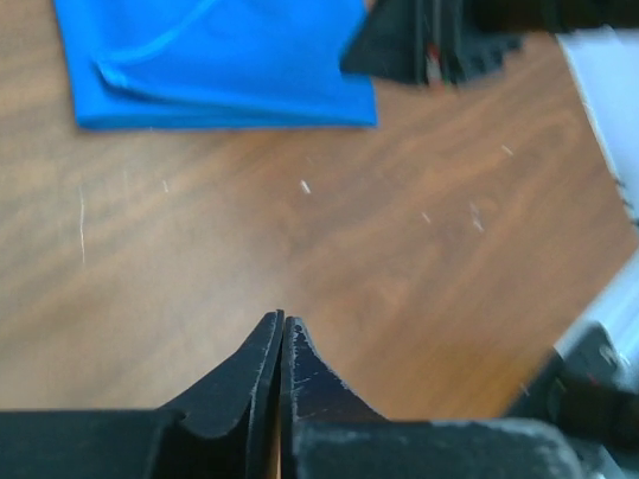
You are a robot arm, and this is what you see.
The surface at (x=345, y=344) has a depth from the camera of 36.9 centimeters.
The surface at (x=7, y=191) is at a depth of 26.7 centimeters.
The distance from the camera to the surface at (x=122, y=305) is 29.3 centimeters.
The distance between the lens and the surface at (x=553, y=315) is 49.3 centimeters.
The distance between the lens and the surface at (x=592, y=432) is 42.1 centimeters.
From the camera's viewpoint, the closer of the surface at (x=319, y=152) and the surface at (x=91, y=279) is the surface at (x=91, y=279).
